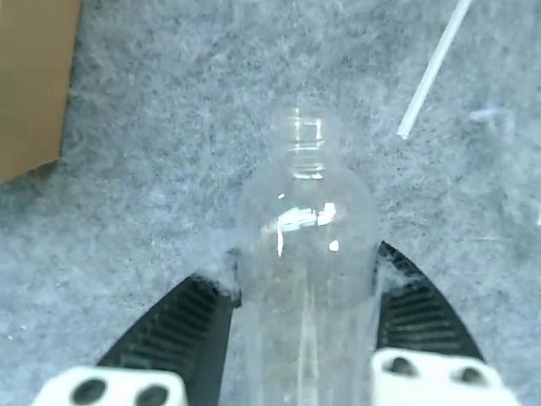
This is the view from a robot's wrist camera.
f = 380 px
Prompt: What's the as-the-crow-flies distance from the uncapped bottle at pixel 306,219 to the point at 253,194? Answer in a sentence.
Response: A string stretched from the uncapped bottle at pixel 306,219 to the point at 253,194 would measure 2.1 cm.

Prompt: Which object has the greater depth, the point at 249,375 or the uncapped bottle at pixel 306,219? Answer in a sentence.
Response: Comparing the point at 249,375 with the uncapped bottle at pixel 306,219, the object at greater depth is the point at 249,375.

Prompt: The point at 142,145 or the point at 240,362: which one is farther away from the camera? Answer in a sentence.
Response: Of the point at 142,145 and the point at 240,362, the one with the larger depth is the point at 240,362.

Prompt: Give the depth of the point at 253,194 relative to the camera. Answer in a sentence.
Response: The z-distance from the camera to the point at 253,194 is 13.8 cm.

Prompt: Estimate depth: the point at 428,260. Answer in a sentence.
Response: By my estimate, the point at 428,260 is 14.5 cm from the camera.

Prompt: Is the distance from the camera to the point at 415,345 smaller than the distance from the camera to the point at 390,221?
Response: Yes

